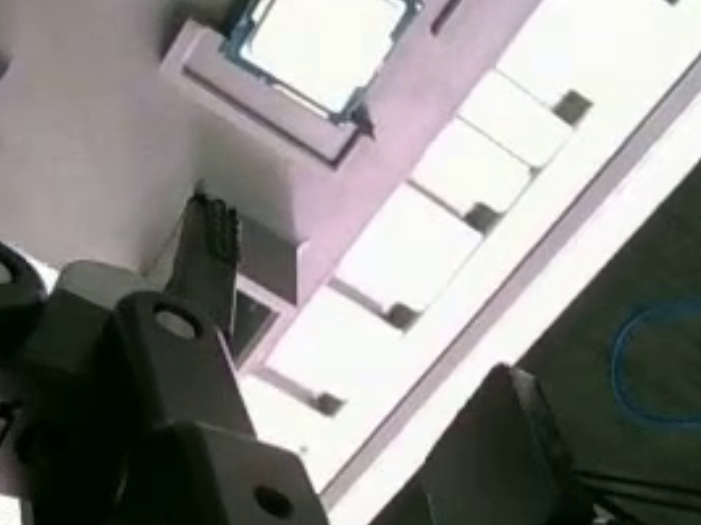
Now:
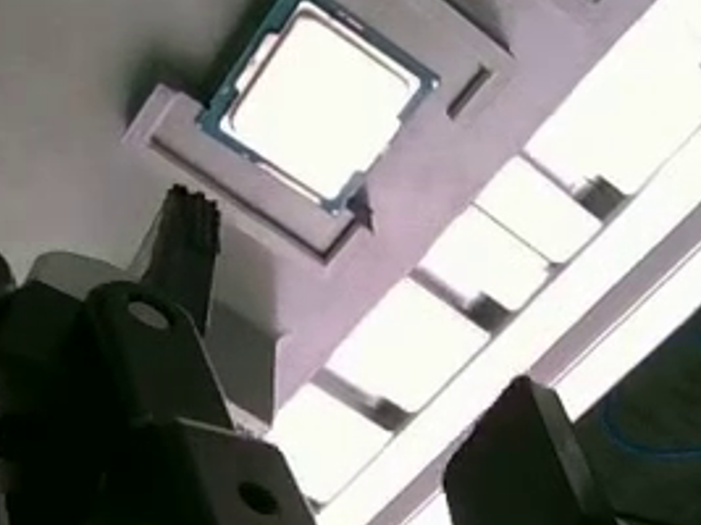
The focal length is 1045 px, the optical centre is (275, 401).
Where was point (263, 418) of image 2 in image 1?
[289, 300]
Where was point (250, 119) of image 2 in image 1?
[265, 46]
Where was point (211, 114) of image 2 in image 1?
[232, 43]
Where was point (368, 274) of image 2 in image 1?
[372, 180]
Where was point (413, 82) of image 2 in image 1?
[400, 6]
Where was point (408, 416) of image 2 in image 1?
[415, 314]
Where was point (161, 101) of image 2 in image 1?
[190, 35]
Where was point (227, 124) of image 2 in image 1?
[246, 51]
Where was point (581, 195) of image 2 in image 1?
[553, 105]
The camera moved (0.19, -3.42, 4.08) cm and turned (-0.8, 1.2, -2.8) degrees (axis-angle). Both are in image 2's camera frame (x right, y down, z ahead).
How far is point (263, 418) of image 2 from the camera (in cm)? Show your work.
In image 1: (289, 300)
Lens distortion: small
With the camera's turn undone = (289, 300) rotated by (0.8, -1.2, 2.8) degrees = (272, 286)
Disparity in y = 286 - 418 = -132 px
Pixels from centre = 286 - 401 = -115 px
Depth = (focal length * move down - pixels from centre * move ahead) / disparity = (1045 * (-3.42) - (-115) * 4.08) / (-132) = (-3573.9 - (-469.2)) / (-132) = -3104.7 / (-132) = 23.5 cm
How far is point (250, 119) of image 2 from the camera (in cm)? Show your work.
In image 1: (265, 46)
Lens distortion: small
With the camera's turn undone = (265, 46) rotated by (0.8, -1.2, 2.8) degrees = (261, 29)
Disparity in y = 29 - 119 = -90 px
Pixels from centre = 29 - 401 = -372 px
Depth = (focal length * move down - pixels from centre * move ahead) / disparity = (1045 * (-3.42) - (-372) * 4.08) / (-90) = (-3573.9 - (-1517.76)) / (-90) = -2056.14 / (-90) = 22.8 cm
